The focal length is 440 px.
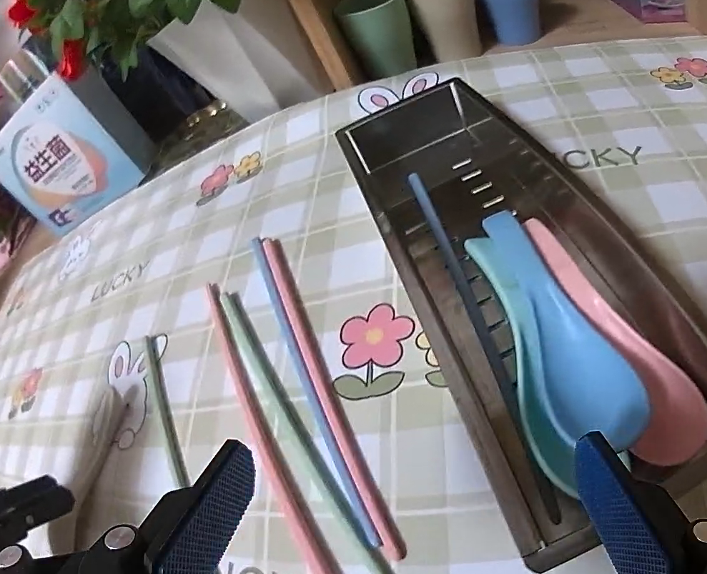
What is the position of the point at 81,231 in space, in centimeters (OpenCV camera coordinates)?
(-40.9, -9.1, 56.8)

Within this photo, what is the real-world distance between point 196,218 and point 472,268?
280 mm

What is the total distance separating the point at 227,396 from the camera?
252 millimetres

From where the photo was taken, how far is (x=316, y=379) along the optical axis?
22.7 centimetres

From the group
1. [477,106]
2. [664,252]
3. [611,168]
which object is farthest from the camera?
[477,106]

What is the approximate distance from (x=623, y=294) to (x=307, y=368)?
0.17 m

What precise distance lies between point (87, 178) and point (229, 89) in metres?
0.34

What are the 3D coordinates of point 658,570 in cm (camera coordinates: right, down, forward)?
(5.3, 5.0, 5.2)

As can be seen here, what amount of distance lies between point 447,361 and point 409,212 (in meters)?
0.14

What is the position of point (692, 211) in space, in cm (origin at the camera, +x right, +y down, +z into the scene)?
(18.7, -4.8, 19.2)

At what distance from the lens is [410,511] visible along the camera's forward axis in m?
0.17

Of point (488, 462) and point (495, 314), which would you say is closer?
point (488, 462)

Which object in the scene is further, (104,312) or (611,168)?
(104,312)

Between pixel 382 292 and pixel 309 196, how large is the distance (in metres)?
0.13

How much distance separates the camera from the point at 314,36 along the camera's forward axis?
0.37m

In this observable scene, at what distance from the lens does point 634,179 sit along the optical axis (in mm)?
222

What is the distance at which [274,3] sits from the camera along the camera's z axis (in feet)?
1.21

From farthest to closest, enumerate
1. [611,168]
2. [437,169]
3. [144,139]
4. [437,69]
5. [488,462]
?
1. [144,139]
2. [437,69]
3. [437,169]
4. [611,168]
5. [488,462]

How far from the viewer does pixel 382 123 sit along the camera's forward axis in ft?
0.99

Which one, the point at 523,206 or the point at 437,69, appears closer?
the point at 523,206

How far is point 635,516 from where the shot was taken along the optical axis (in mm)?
66

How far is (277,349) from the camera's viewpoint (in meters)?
0.26

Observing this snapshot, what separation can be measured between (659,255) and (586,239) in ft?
0.15
